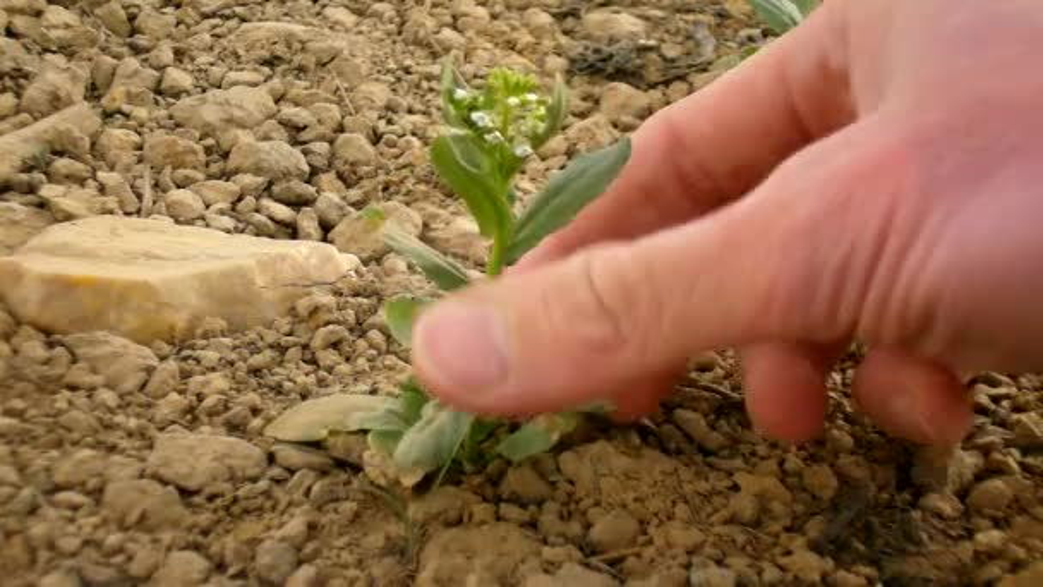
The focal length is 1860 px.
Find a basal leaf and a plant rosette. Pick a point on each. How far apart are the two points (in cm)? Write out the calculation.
Basal leaf: at (330, 416), depth ≈ 38.6 cm
Plant rosette: at (510, 234), depth ≈ 37.0 cm
Gap across the image ≈ 5.3 cm
Depth gap = 38.6 − 37.0 = 1.6 cm
Total distance = √(gap across the image² + depth gap²) = √(5.3² + 1.6²) = 5.5 cm
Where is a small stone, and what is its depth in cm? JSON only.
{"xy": [204, 460], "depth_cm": 37.6}
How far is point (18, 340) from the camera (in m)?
0.393
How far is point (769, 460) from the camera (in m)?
0.391
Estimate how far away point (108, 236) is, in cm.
41.9
